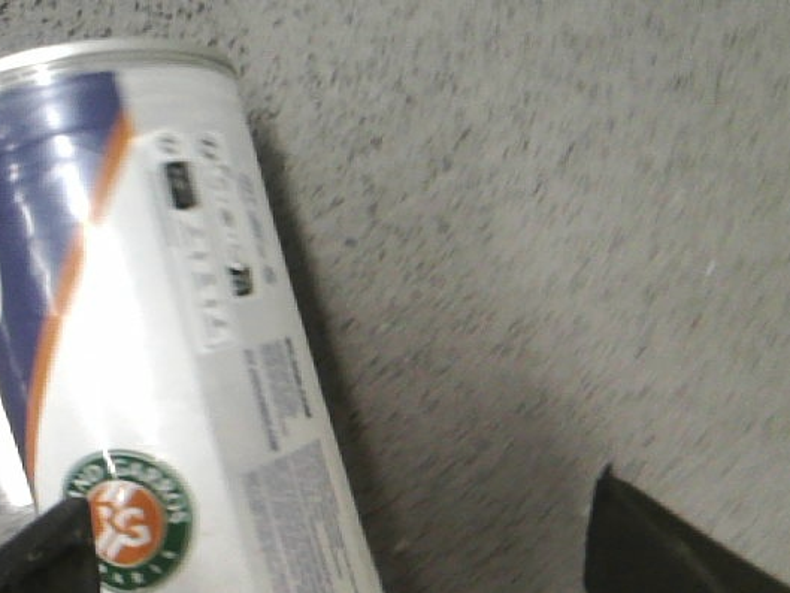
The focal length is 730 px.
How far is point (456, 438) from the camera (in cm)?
22.7
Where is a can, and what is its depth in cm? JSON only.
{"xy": [93, 165], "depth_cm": 13.1}
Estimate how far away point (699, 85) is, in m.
0.246
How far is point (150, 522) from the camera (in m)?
0.134
